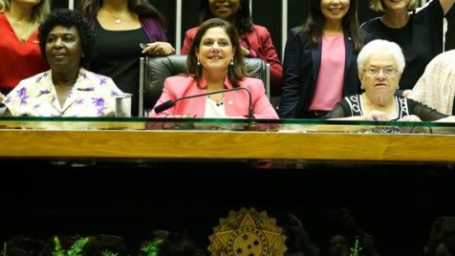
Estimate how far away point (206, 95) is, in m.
2.94
